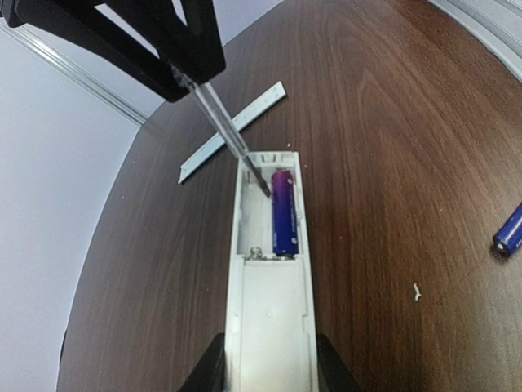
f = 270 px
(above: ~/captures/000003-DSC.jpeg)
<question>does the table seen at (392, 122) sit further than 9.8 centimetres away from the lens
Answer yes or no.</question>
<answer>Yes</answer>
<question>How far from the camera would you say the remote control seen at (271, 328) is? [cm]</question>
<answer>~8.1 centimetres</answer>
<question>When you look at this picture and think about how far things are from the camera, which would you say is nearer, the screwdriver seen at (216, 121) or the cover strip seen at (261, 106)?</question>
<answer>The screwdriver</answer>
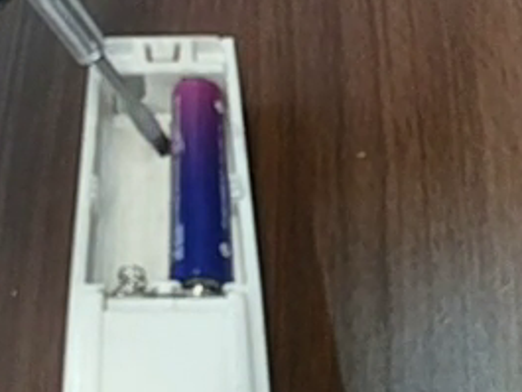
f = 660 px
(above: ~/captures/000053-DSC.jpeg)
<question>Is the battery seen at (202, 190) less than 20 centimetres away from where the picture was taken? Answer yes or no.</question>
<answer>Yes</answer>
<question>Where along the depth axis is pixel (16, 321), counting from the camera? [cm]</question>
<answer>~16.1 centimetres</answer>
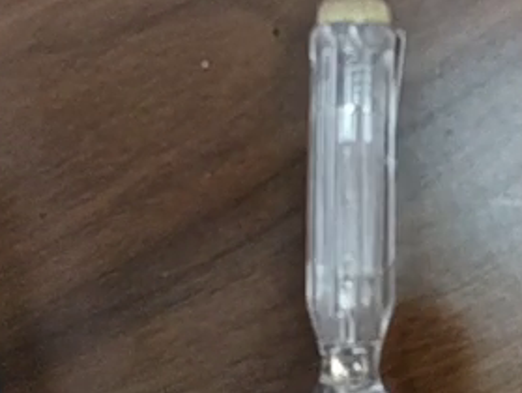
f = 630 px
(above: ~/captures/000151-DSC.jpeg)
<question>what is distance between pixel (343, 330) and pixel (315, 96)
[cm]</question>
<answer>~4.1 centimetres</answer>
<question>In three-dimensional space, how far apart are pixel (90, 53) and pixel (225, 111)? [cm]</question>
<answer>~3.5 centimetres</answer>
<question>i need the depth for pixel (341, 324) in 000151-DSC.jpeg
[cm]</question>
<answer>~10.1 centimetres</answer>
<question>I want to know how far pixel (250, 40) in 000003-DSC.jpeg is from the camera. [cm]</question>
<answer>~41.5 centimetres</answer>
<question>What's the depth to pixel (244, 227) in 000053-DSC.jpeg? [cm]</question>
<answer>~10.6 centimetres</answer>
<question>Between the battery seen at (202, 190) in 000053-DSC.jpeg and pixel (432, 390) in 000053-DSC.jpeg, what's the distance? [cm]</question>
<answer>~4.9 centimetres</answer>
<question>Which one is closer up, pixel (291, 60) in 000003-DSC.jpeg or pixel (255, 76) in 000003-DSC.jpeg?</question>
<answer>Pixel (291, 60) in 000003-DSC.jpeg</answer>
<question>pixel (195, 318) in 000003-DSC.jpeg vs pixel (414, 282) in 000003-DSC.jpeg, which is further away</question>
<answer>Pixel (195, 318) in 000003-DSC.jpeg</answer>
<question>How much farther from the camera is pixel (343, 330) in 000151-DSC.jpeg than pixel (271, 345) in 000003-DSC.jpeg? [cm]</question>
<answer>2.4 centimetres</answer>
